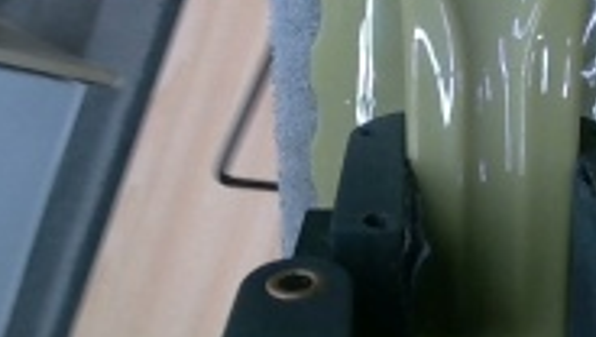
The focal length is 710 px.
**Along the viewing direction, how far away is point (286,309)?**
2.7 inches.

**Looking at this photo, what's the depth of point (17,72)?**
54.8 inches.

**Compute the depth of point (513,299) in camera coordinates.**
3.4 inches.

**Depth estimate for point (409,102), please.**
3.5 inches.

**Point (539,257) further away than point (364,76)?**
No.

**How far from the camera would you say point (221,296) is?**
16.1 inches.

